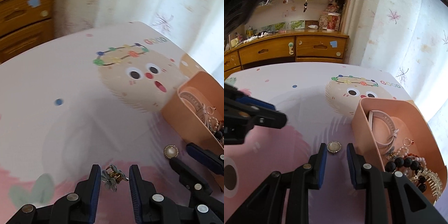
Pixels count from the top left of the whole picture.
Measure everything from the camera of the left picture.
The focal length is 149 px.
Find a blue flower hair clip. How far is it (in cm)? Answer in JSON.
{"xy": [112, 178], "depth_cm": 12.1}
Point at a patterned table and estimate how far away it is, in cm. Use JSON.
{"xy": [22, 94], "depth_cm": 17.5}
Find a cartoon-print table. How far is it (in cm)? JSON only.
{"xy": [28, 103], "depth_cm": 17.2}
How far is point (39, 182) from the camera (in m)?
0.14
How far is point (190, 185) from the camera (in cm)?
12.7
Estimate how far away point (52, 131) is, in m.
0.16
